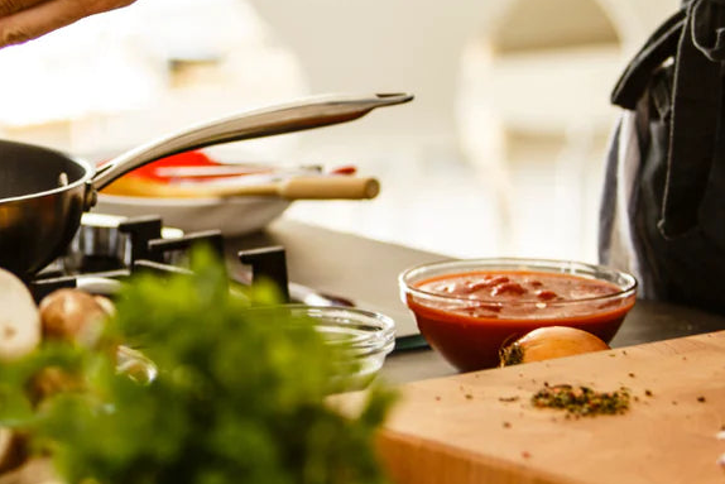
**What's the as-the-crow-flies distance from the fresh parsley bunch at (200, 441) to the small glass bowl of tomato sauce at (510, 302), in m? Return JSON.**
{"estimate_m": 0.83}

**Calculate the distance from the surface at (705, 239) to the surface at (193, 317). Answer in m. Return JSON.**
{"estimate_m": 1.19}

**At what distance from the camera does the small glass bowl of tomato sauce at (510, 302) appear, in m? Return JSON.**
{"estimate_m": 2.07}

**please estimate depth for the fresh parsley bunch at (200, 441)
Answer in m. Return JSON.**
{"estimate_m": 1.27}

**the depth at the surface at (193, 317), in m? Return JSON.**
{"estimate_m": 1.27}

